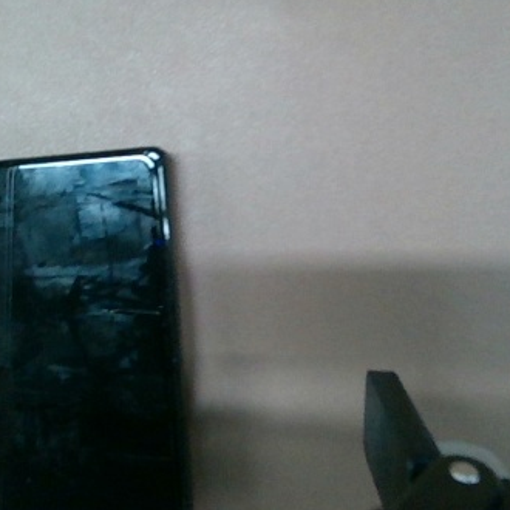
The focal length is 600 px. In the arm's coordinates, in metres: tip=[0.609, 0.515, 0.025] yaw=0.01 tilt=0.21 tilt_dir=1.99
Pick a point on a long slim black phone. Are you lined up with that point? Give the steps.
Long slim black phone: pixel (64, 297)
Spot straight below the gripper: (208, 358)
Error right in the picture ≈ -0.044 m
Error up in the picture ≈ 0.021 m
Picture right, in the arm's axes = (cos(yaw), sin(yaw)) = (cos(0.01), sin(0.01)) = (1.000, 0.010)
Picture up, in the arm's axes = (-sin(yaw), cos(yaw)) = (-0.010, 1.000)
Move = error right · picture right + error up · picture up = -0.044 · (1.000, 0.010) + 0.021 · (-0.010, 1.000) = (-0.044, 0.021) m
Goal = tip + move = (0.609, 0.515) + (-0.044, 0.021) = (0.565, 0.536) m
Length of the move = √((-0.044)² + 0.021²) = 0.049 m
Lined up (within 0.02 m)? 0.049 ≥ 0.02, so no
